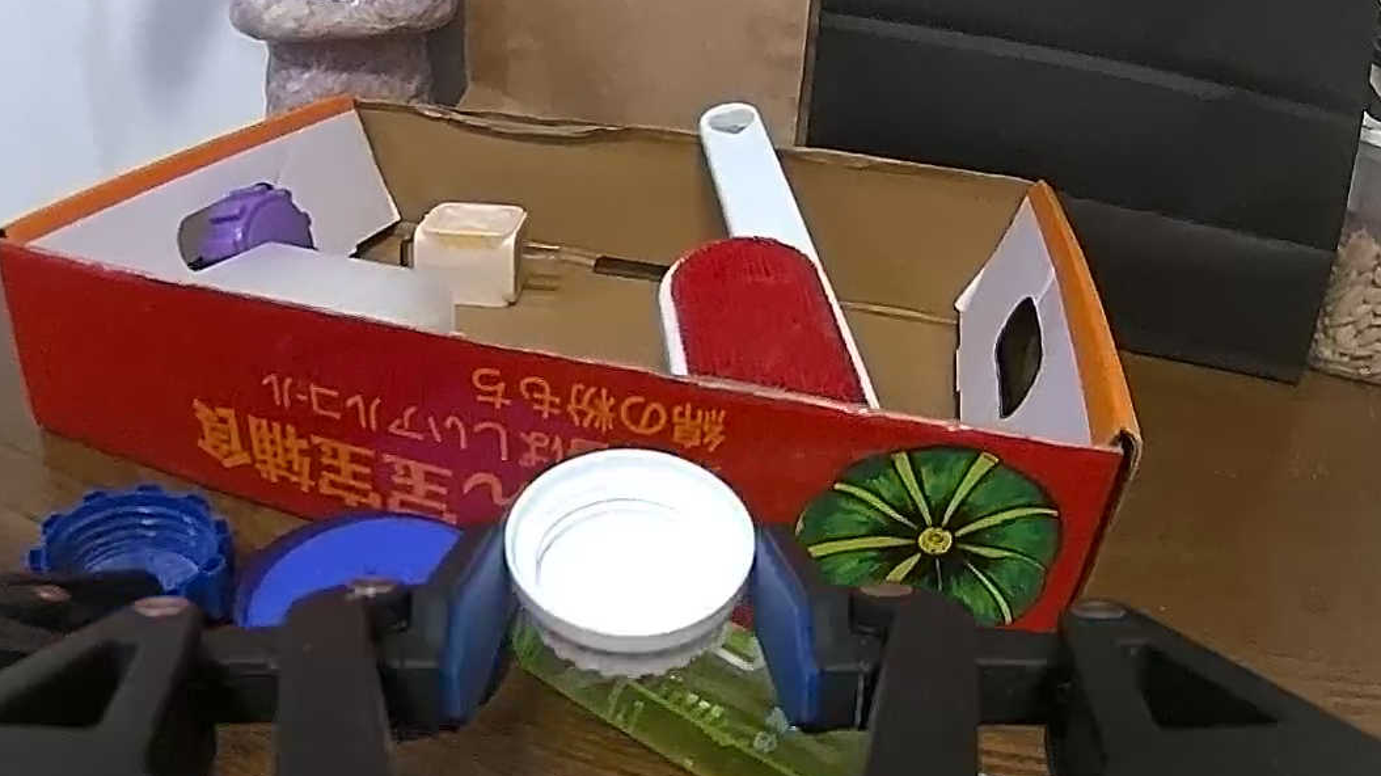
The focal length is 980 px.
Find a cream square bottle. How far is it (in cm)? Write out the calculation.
Location: (472, 241)
Endpoints: (410, 250), (520, 258)
Size in pixels = √((520 - 410)² + (258 - 250)²) = 110 px
Actual size ≈ 4.7 cm
Distance from the camera = focal length · actual size / size in pixels = 980 · 4.7 / 110 = 41.9 cm
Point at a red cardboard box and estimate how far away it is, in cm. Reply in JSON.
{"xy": [367, 405], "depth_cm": 23.7}
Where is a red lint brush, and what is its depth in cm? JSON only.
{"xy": [767, 313], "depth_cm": 29.1}
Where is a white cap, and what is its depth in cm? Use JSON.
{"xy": [629, 543], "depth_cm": 14.3}
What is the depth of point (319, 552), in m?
0.23
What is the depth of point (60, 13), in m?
0.73
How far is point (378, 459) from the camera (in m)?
0.24
